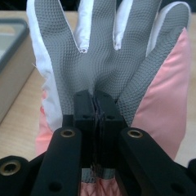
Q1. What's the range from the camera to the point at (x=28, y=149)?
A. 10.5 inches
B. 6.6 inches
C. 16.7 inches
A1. A.

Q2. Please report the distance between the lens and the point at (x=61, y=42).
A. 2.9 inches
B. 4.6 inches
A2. B.

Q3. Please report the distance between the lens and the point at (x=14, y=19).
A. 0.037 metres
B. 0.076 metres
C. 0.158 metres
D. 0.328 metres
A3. D.

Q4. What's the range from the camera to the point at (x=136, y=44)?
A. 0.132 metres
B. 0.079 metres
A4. A.

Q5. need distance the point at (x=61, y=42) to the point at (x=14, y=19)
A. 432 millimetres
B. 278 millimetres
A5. B.

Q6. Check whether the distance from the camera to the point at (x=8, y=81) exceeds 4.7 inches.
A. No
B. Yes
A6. B.

